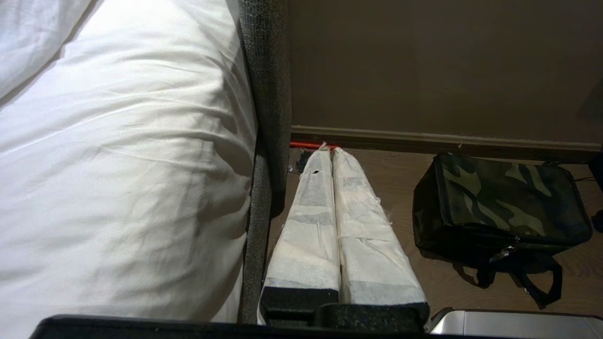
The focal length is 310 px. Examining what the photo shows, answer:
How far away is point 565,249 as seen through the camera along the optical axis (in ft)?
2.137

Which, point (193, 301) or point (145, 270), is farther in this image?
point (193, 301)

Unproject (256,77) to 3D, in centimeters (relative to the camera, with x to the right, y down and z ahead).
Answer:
(-6.3, -13.8, 44.1)

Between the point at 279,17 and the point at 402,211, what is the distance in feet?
2.054

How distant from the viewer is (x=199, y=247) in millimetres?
276

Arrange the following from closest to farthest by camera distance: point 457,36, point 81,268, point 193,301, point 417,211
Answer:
point 81,268, point 193,301, point 457,36, point 417,211

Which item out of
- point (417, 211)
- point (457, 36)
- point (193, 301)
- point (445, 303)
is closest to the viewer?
point (193, 301)

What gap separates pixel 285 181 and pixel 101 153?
0.514 metres

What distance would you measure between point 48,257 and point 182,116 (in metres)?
0.152

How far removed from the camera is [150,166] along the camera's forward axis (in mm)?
250

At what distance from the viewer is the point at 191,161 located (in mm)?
279

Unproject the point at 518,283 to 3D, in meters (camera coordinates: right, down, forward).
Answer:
(0.536, 0.269, 0.741)

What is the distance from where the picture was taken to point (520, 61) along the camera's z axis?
2.271 feet

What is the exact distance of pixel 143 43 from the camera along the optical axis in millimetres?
318

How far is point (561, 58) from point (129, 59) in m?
0.855

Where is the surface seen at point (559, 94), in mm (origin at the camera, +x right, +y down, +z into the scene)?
(653, -199, 759)

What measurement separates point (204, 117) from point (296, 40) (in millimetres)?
466

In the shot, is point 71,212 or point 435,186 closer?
point 71,212

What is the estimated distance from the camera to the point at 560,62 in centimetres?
68.7

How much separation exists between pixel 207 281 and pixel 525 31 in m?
0.772

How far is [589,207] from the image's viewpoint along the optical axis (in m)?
0.868

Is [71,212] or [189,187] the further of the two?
[189,187]

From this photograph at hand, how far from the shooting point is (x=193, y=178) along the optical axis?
0.276 metres
